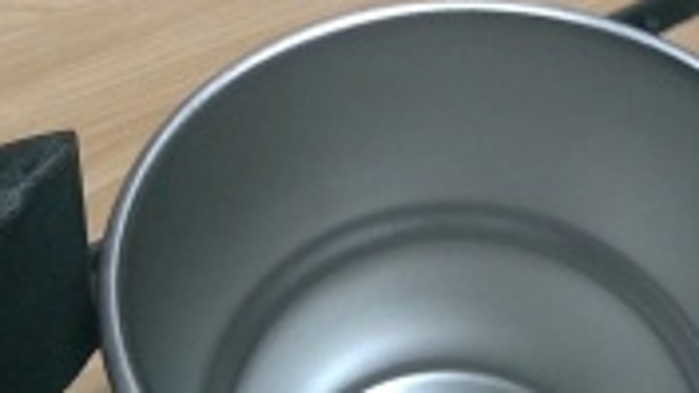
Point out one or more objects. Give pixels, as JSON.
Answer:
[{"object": "steel cup", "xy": [478, 331]}]

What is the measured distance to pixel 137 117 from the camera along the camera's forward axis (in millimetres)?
294

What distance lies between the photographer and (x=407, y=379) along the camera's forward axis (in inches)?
4.92

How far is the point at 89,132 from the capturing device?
0.954ft

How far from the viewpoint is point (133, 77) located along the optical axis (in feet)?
1.011

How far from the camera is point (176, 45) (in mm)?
319

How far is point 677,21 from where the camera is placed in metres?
0.165

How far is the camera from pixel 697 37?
0.998ft

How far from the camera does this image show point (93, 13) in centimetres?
33.4
